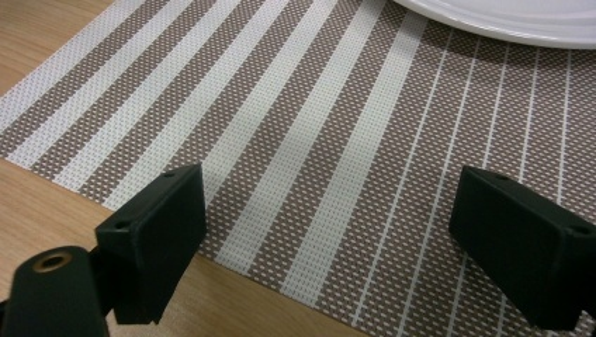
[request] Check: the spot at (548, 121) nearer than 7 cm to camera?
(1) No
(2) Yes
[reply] (1)
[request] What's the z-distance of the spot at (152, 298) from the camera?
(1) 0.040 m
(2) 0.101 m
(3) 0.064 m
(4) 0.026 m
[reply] (3)
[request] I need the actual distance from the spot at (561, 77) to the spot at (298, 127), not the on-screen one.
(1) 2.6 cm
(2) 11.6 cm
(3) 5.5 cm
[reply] (2)
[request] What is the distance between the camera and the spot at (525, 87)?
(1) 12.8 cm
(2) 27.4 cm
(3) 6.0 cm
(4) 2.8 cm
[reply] (1)
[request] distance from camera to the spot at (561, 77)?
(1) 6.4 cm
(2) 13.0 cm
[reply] (2)
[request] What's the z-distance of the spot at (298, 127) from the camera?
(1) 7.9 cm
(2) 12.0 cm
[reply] (2)
